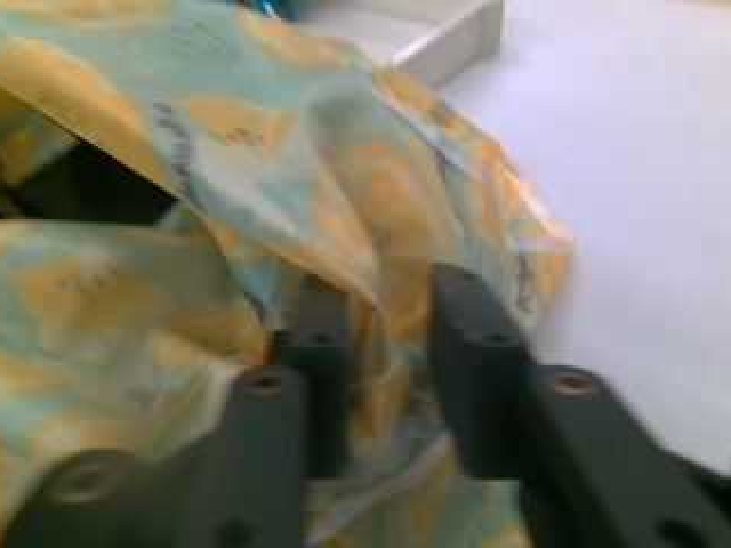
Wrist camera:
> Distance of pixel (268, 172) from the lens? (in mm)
Looks like 95 mm.
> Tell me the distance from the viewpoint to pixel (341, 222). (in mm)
Somewhere near 98 mm.
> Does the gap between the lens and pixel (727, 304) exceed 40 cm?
no
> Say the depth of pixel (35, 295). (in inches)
Maybe 3.4 in.
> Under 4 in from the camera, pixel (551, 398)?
yes
